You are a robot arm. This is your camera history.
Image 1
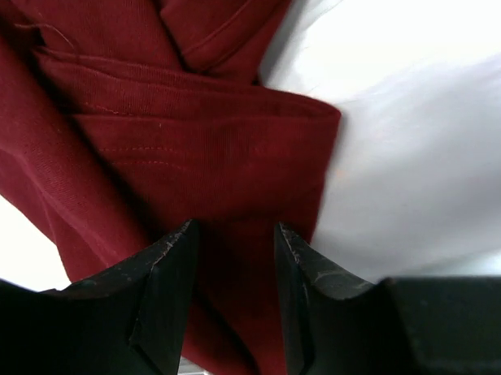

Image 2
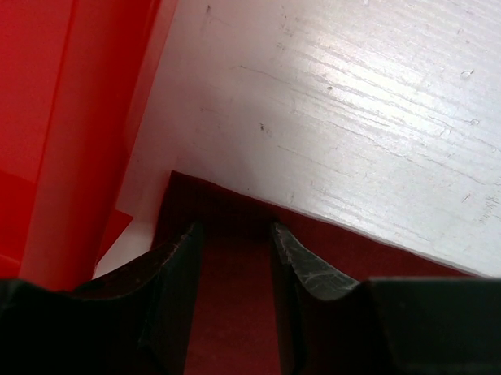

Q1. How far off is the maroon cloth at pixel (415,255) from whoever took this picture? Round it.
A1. 15 centimetres

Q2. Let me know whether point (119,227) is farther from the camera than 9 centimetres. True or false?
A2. true

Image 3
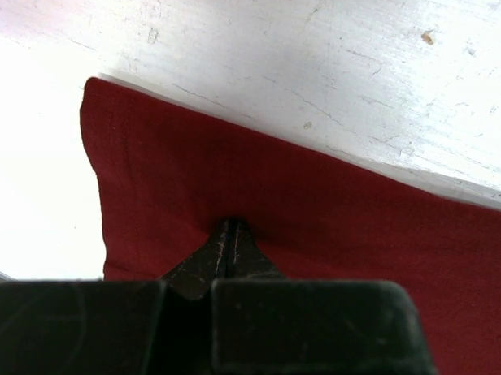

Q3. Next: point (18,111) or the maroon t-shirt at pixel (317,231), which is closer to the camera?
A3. the maroon t-shirt at pixel (317,231)

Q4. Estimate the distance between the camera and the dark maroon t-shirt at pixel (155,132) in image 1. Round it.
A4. 13 centimetres

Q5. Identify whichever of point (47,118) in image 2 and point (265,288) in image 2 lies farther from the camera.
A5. point (265,288) in image 2

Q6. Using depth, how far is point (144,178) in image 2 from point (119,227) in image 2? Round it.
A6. 3 centimetres

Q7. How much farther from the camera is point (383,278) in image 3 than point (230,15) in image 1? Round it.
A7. 3 centimetres

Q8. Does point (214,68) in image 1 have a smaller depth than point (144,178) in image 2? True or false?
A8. true

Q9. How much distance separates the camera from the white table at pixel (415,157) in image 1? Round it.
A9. 12 centimetres

